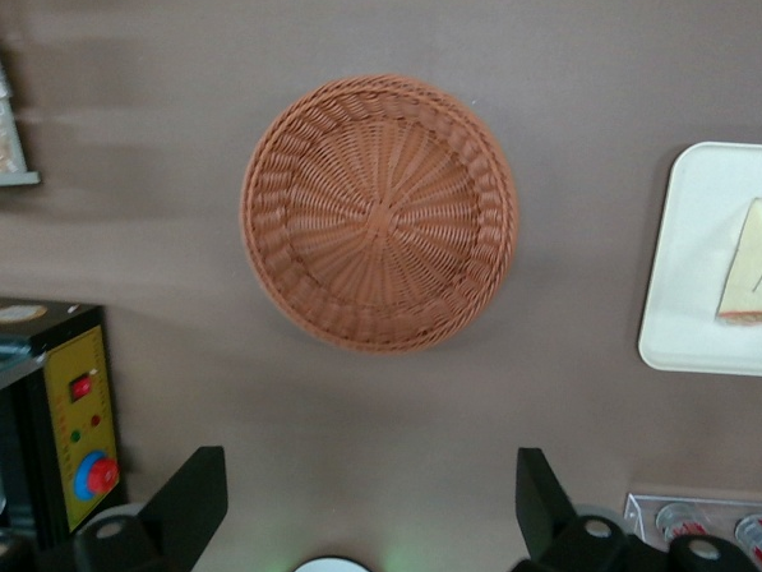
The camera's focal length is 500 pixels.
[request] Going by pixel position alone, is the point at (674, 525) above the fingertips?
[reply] no
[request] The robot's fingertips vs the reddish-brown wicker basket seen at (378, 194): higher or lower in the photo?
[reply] lower
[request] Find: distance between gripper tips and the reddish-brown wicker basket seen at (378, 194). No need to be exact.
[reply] 43cm
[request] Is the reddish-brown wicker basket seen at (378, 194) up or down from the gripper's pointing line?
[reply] up
